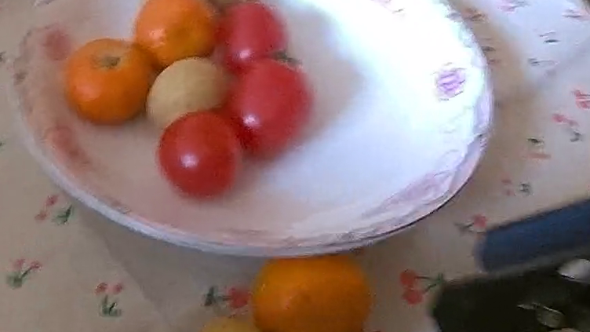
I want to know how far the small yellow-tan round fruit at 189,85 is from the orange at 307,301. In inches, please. About 3.4 inches.
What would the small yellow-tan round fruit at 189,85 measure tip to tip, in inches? I make the small yellow-tan round fruit at 189,85 about 1.2 inches.
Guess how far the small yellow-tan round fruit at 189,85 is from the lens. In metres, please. It's roughly 0.200 metres from the lens.
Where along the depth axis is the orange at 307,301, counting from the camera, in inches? It's roughly 6.4 inches from the lens.
